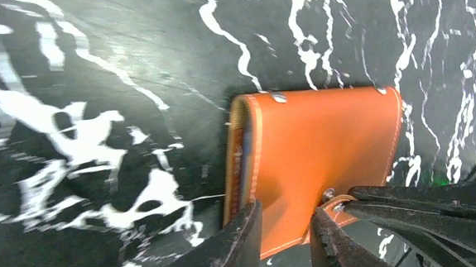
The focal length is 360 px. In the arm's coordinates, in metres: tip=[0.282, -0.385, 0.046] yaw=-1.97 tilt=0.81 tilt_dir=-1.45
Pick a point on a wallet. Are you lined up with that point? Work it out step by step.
Wallet: pixel (314, 138)
Going straight down, the gripper lands at: (269, 199)
Error right in the image ≈ 0.026 m
Error up in the image ≈ 0.021 m
Image right, in the arm's axes = (cos(yaw), sin(yaw)) = (cos(-1.97), sin(-1.97)) = (-0.389, -0.921)
Image up, in the arm's axes = (-sin(yaw), cos(yaw)) = (0.921, -0.389)
Move = error right * image right + error up * image up = 0.026 * (-0.389, -0.921) + 0.021 * (0.921, -0.389) = (0.009, -0.032) m
New position = tip + move = (0.282, -0.385) + (0.009, -0.032) = (0.291, -0.417) m
Length of the move = sqrt(0.009^2 + (-0.032)^2) = 0.033 m
Lined up (within 0.02 m)? 0.033 >= 0.02, so no
